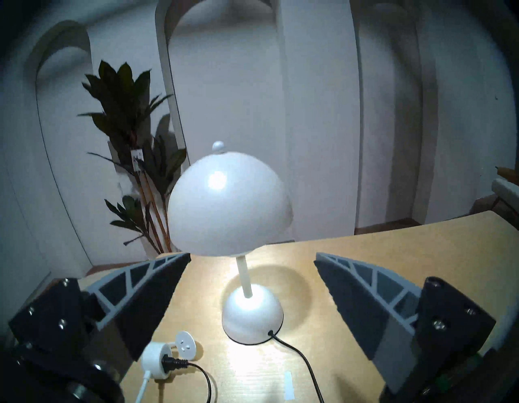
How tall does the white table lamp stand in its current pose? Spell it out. three hundred eight millimetres
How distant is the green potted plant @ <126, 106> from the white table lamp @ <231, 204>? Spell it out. one thousand one hundred ninety-nine millimetres
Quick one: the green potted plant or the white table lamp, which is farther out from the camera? the green potted plant
